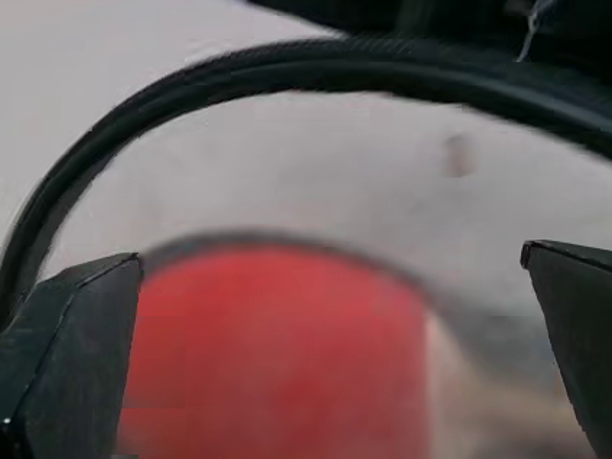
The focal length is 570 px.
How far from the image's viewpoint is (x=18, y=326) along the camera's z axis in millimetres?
69

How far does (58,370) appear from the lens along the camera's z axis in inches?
2.62

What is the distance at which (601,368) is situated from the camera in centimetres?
8.4

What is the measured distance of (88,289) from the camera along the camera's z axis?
0.261ft

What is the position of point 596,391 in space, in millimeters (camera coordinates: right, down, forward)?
(42, 24, 86)

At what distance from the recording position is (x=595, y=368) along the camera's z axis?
0.282ft

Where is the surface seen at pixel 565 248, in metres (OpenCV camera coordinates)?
(0.043, 0.003, 0.097)

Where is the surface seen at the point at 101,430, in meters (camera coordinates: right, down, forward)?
(-0.028, 0.028, 0.078)

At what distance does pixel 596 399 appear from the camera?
3.37 inches

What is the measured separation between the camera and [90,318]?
78 millimetres

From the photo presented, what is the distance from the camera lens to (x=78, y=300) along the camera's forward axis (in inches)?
2.97

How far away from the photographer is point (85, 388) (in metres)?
0.074
